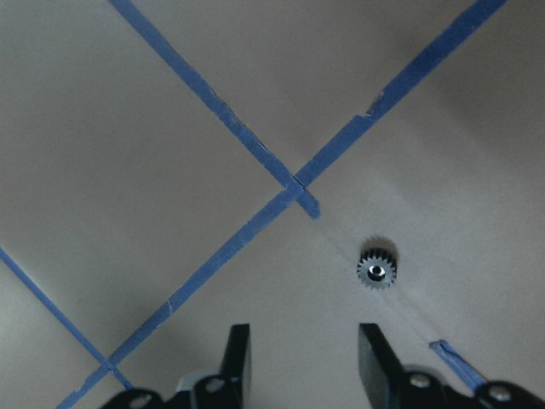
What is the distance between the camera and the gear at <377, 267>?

22.9 centimetres, roughly.

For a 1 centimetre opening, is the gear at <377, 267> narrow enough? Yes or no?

No.

